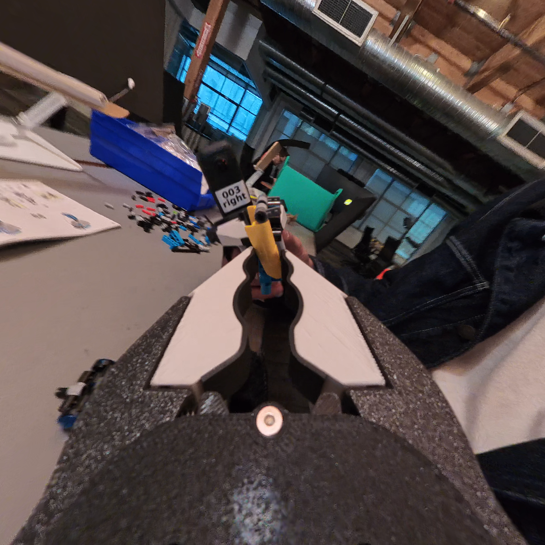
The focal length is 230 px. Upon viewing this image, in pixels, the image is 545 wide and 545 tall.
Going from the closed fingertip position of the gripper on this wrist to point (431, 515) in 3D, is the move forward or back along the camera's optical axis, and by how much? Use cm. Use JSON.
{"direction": "back", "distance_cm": 11.3}

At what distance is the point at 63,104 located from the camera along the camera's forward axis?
382mm

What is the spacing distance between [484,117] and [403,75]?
112.3 centimetres

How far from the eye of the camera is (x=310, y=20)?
283.0 cm

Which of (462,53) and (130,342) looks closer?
(130,342)

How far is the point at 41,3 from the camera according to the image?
0.298 metres

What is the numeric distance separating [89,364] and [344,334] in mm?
192

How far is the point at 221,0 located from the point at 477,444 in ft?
16.440

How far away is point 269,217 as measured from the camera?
0.446 feet

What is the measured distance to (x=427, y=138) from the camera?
4.209 meters

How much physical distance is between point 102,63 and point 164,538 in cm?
58.1

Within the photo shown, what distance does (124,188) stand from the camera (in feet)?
1.564

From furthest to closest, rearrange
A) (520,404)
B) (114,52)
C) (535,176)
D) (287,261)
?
1. (535,176)
2. (114,52)
3. (520,404)
4. (287,261)

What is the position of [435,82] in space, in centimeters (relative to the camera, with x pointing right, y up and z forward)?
(198.6, 231.0, 278.0)

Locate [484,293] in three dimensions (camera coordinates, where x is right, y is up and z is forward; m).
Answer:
(0.242, -0.025, 0.262)

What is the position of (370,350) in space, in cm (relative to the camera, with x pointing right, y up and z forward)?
(3.1, -2.5, 7.2)

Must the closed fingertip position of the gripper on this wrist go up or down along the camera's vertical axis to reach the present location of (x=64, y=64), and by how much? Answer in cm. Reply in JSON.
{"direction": "up", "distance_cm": 28.8}

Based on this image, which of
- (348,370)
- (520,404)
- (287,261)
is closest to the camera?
(348,370)

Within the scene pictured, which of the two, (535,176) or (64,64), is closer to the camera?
(64,64)

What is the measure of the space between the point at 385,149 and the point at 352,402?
6.137 metres

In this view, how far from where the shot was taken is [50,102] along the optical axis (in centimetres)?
38.3

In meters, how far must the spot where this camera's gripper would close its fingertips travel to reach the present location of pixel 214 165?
0.173

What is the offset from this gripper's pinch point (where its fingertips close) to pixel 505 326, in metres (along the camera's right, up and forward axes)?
(0.244, -0.071, 0.087)

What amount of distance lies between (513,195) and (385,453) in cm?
35.5

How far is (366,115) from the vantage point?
4331mm

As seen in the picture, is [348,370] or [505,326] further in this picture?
[505,326]

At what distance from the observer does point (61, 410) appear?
0.437ft
